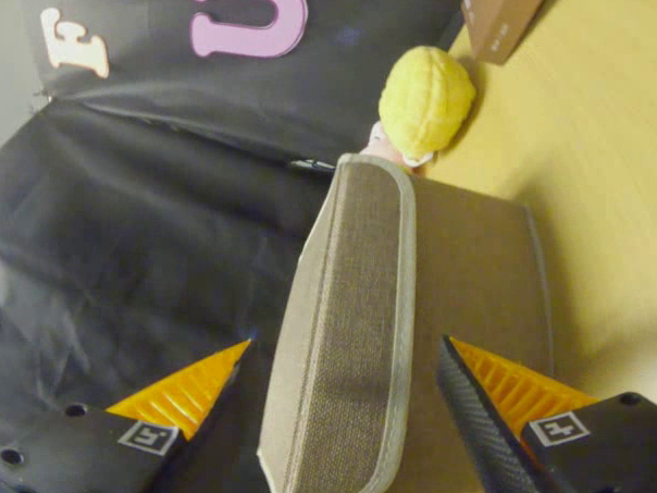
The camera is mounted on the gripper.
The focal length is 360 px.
For the log: distance between the spot at pixel [520, 274] and the yellow plush ball seen at [426, 101]? (Unit: inches) Round it.
Approximately 11 in.

How far off is the yellow wooden table seen at [606, 107] from whoever took this picture? (Unit: inches) Round it.
It's 7 in away.

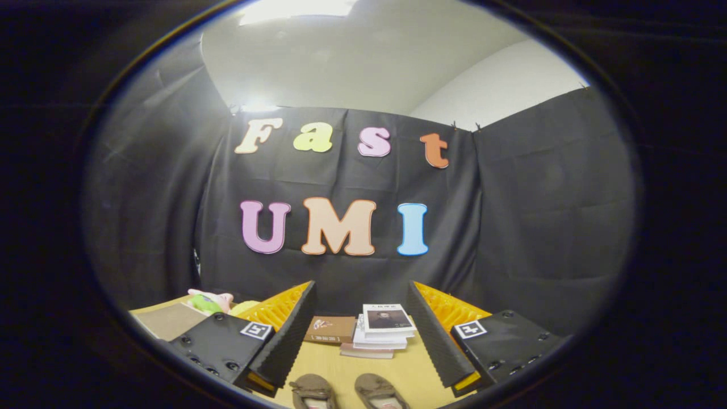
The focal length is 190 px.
For the log: distance between the brown book seen at [330, 329] and the spot at pixel [304, 234]? (Unit: inches) Round it.
Approximately 22 in.

How far off is the spot at pixel [304, 234] from whoever took this picture? (Unit: inches) Round it.
It's 36 in away.

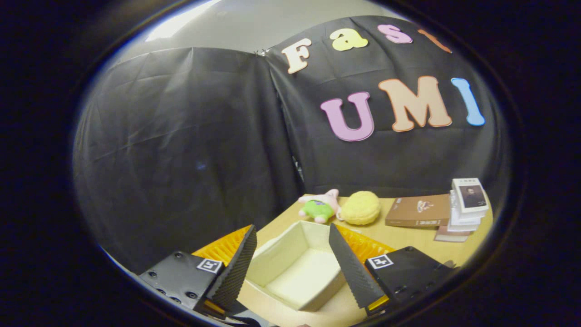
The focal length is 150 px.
For the log: distance between the spot at pixel [269, 218] and the open storage box seen at [299, 268]? (Unit: inches) Round it.
Approximately 19 in.

How far off is the open storage box seen at [299, 268] from whoever took this picture? (Unit: inches) Round it.
It's 15 in away.

